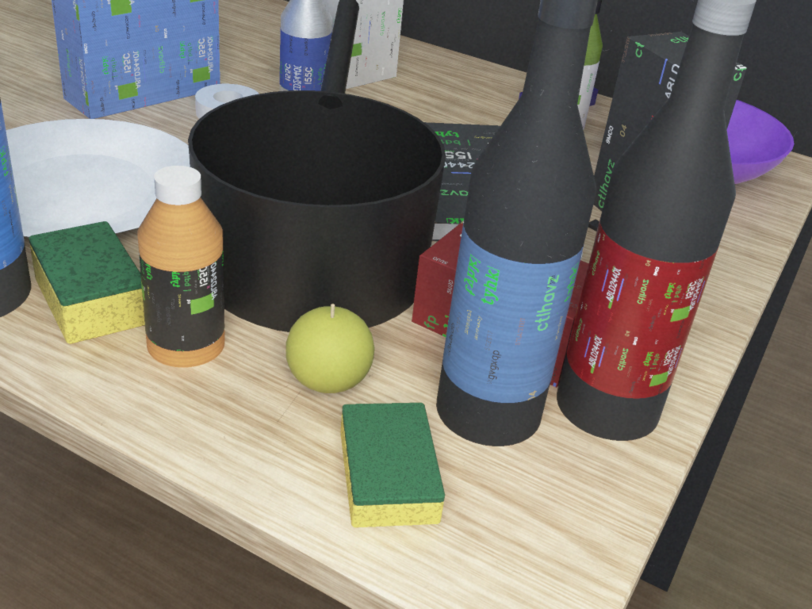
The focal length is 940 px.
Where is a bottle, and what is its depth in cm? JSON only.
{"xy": [181, 272], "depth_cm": 63.3}
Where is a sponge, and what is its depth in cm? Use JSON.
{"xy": [88, 281], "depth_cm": 68.6}
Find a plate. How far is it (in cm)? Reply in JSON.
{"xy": [88, 172], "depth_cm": 88.7}
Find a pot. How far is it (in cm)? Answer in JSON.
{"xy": [325, 168], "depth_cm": 85.7}
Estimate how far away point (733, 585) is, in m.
1.61
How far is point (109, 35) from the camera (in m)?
0.95
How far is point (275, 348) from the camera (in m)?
0.71
